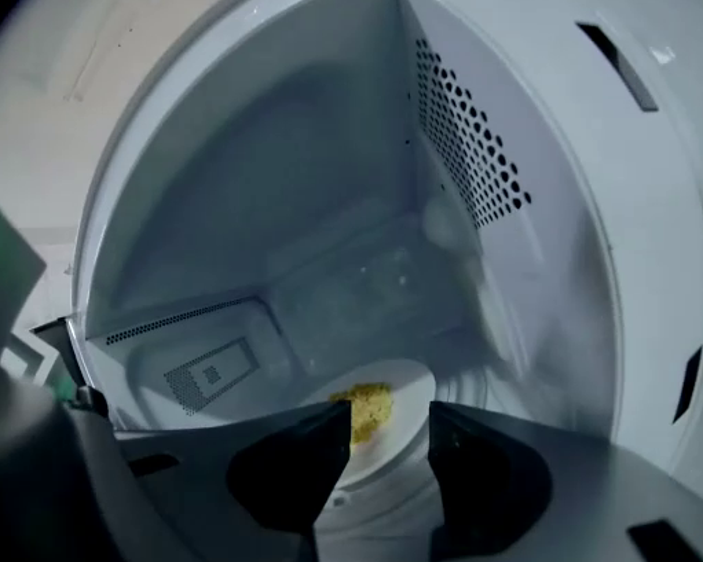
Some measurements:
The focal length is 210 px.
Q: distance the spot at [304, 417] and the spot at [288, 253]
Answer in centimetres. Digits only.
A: 21.5
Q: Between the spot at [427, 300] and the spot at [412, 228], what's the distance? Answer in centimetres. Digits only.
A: 10.2
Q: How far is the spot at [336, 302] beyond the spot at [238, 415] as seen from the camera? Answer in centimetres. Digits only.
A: 10.5
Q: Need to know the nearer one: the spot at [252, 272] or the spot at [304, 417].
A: spot at [304, 417]
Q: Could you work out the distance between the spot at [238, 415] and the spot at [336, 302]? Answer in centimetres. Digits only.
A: 21.0
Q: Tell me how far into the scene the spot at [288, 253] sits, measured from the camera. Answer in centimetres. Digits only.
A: 26.0
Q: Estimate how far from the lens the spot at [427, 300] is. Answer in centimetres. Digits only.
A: 27.8
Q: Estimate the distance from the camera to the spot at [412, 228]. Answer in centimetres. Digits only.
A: 26.8
